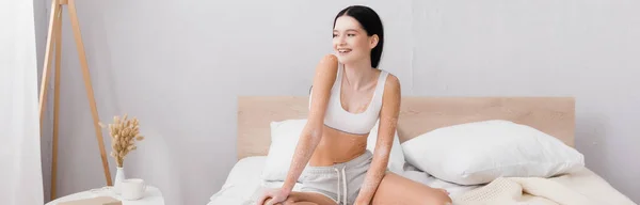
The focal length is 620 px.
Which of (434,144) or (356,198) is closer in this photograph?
(356,198)

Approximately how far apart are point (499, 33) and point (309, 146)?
4.77 ft

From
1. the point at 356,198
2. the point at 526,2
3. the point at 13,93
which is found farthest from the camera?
the point at 526,2

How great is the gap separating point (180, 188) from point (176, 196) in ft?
0.15

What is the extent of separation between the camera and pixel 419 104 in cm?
268

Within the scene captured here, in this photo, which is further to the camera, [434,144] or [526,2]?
[526,2]

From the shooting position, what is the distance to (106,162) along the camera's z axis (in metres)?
2.61

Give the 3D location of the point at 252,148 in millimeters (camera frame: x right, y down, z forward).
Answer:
(-296, 203, 2719)

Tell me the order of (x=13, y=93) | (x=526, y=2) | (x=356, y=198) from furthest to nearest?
(x=526, y=2) → (x=13, y=93) → (x=356, y=198)

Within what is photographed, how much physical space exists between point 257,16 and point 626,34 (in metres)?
1.63

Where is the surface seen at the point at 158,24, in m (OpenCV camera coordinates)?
(-0.72, -0.35, 2.78)

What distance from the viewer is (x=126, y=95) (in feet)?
9.23

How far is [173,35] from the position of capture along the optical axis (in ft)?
9.12

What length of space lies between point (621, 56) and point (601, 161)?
479 millimetres

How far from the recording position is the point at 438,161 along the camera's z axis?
2203 mm

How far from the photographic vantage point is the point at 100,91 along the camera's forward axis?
2.81 meters

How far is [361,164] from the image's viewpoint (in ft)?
5.81

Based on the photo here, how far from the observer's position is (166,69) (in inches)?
110

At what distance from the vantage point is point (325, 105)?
1687 millimetres

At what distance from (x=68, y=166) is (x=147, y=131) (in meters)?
0.41

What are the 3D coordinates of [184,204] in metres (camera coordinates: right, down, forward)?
(-0.63, 0.47, 2.88)

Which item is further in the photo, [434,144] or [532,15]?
[532,15]

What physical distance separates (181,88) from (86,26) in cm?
50
